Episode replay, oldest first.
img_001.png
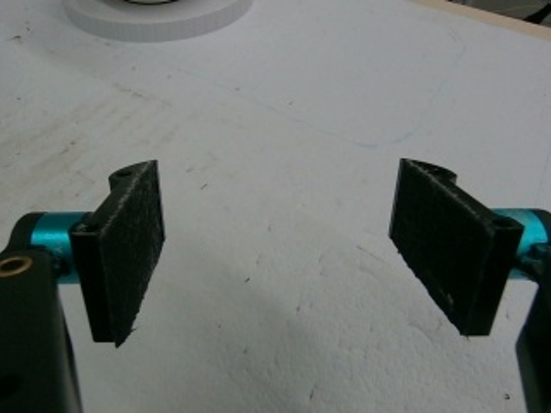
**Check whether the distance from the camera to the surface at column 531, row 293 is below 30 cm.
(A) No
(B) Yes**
(B)

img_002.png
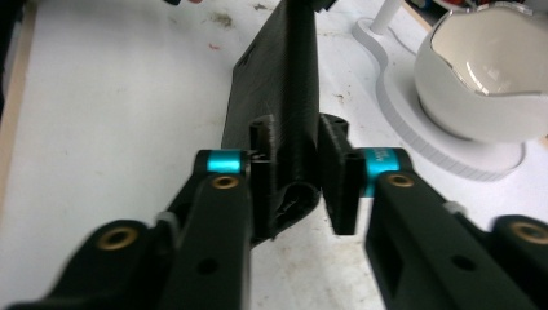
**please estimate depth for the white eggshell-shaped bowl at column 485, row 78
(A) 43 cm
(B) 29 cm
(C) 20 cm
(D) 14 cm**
(B)

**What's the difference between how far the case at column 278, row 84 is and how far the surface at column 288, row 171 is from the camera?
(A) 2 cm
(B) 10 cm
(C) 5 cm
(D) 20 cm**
(C)

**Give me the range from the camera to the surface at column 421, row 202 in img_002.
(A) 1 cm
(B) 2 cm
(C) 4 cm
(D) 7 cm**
(D)

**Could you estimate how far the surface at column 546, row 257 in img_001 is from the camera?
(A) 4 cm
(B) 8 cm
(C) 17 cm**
(B)

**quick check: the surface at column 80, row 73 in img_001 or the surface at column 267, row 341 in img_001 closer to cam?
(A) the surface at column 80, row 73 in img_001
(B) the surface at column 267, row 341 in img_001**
(B)

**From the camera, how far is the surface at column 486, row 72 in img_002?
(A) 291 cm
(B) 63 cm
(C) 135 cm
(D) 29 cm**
(D)

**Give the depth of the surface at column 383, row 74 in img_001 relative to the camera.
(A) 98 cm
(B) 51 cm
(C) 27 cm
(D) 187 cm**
(C)

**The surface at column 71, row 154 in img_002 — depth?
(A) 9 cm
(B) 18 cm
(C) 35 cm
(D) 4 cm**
(B)

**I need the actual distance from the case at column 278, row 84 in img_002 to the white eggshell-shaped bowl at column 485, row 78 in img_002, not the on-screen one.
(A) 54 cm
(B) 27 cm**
(B)

